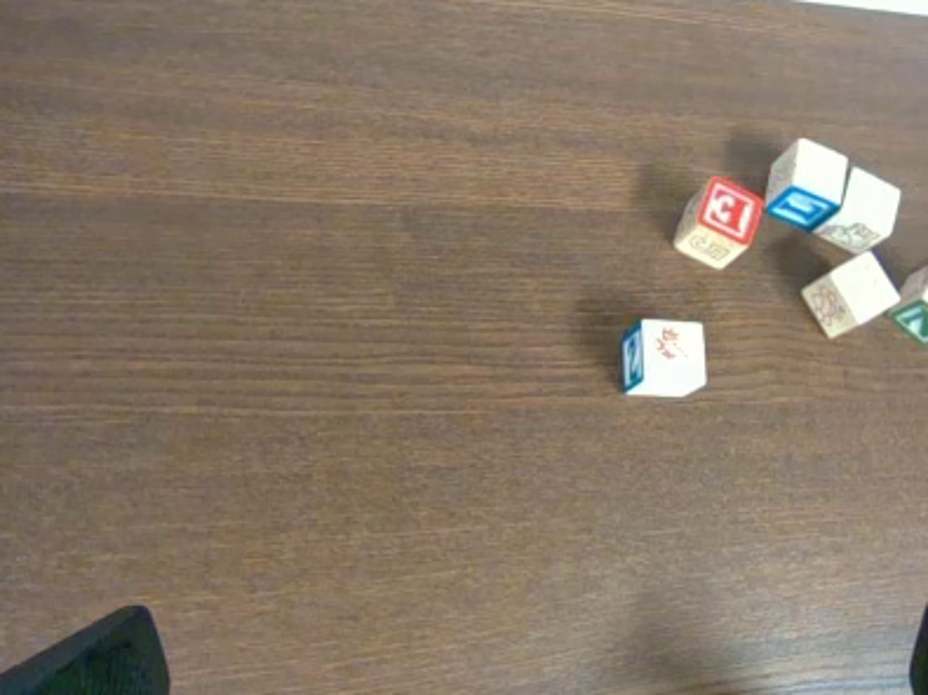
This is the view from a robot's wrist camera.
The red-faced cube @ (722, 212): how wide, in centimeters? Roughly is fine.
4 centimeters.
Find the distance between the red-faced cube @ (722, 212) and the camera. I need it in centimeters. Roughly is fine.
38 centimeters.
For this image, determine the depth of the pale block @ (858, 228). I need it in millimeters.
409 millimeters.
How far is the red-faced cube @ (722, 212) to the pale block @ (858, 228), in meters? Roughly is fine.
0.08 meters.
